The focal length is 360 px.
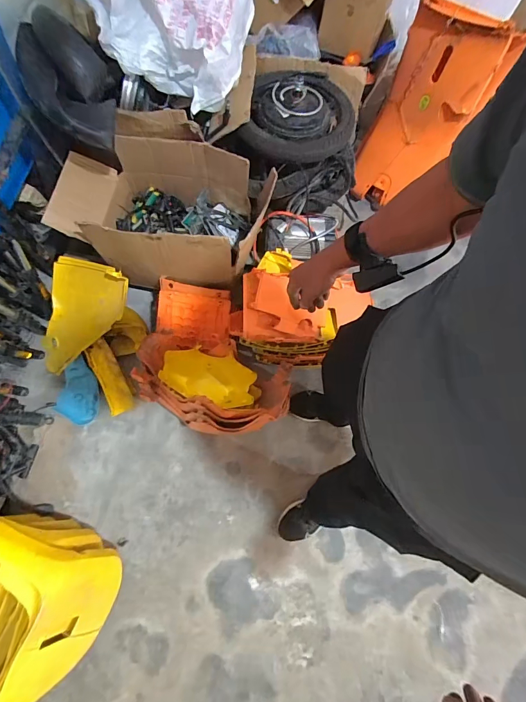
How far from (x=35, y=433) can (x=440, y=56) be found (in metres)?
1.76

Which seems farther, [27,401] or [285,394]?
[27,401]

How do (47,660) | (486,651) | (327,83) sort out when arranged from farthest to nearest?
1. (486,651)
2. (327,83)
3. (47,660)

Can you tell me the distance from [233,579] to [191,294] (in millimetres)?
893

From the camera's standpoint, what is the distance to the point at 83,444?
1.22 m

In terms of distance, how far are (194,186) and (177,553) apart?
46.49 inches

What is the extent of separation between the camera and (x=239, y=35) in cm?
91.6

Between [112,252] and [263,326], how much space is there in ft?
1.68

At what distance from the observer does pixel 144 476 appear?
47.44 inches

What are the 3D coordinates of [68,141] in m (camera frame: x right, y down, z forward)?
(-0.588, -0.632, 0.969)

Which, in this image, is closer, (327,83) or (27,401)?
(327,83)

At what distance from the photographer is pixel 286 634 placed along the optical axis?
1.15 metres

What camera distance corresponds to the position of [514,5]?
3.367ft

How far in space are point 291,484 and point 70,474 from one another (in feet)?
2.41

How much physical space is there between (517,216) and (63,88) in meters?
1.06

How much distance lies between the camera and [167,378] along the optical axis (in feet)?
3.49

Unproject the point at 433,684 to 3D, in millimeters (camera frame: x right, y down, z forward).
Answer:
(473, 930, 1162)

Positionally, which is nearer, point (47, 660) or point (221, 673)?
point (47, 660)

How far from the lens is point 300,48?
3.558 ft

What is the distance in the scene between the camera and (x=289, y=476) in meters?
1.25

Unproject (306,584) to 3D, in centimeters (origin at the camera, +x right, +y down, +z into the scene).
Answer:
(12.4, 69.8, 119.1)

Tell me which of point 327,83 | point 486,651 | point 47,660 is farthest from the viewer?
point 486,651

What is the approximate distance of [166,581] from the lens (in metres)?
1.17
